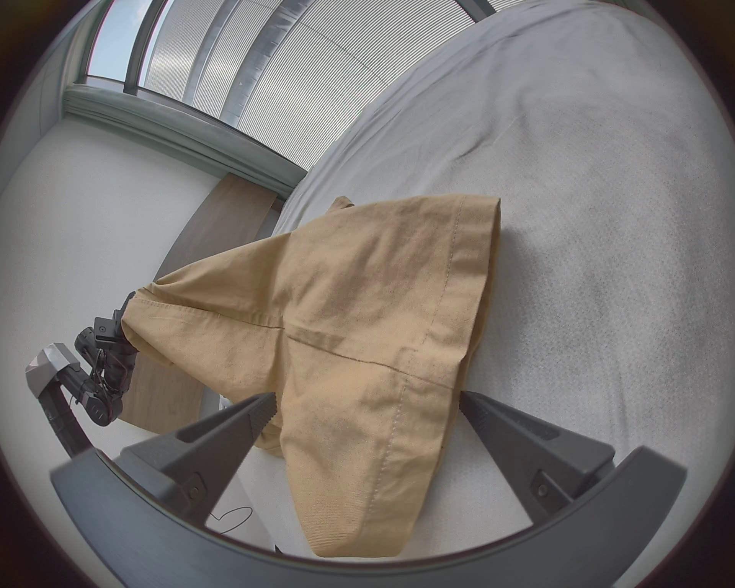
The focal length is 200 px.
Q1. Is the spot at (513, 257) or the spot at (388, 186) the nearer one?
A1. spot at (513, 257)

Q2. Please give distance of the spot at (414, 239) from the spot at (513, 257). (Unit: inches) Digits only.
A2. 2.3

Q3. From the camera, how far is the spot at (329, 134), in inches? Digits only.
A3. 38.7

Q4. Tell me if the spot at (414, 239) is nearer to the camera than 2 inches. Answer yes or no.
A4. No

